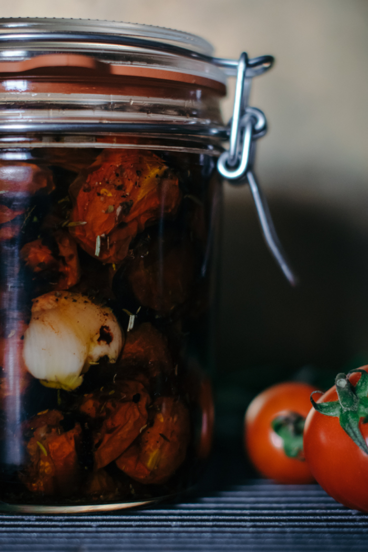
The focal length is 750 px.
In the actual world, the red cherry tomato at x=278, y=432 is how far from the garlic clove at x=68, y=338? Use a full sentence.
Taking depth into account, the red cherry tomato at x=278, y=432 and the garlic clove at x=68, y=338 are 7.0 centimeters apart.
Teleop here, how wide is the garlic clove so I can set the jaws? Use a full sentence.
The width across the garlic clove works out to 2.0 centimeters.
length the red cherry tomato at x=278, y=432 please
Use a full sentence.
The object referred to as the red cherry tomato at x=278, y=432 is roughly 2.8 centimeters long.
Compute the depth of the red cherry tomato at x=278, y=432 in camera coordinates. Use a full sentence.
The range from the camera to the red cherry tomato at x=278, y=432 is 21.2 centimeters.
From the camera, how far is the tomato calyx at x=290, y=433? Use a full sentence.
The tomato calyx at x=290, y=433 is at a depth of 21.2 centimeters.
What is the depth value of the metal wire bail clasp? Use a full sentence.
From the look of it, the metal wire bail clasp is 19.8 centimeters from the camera.
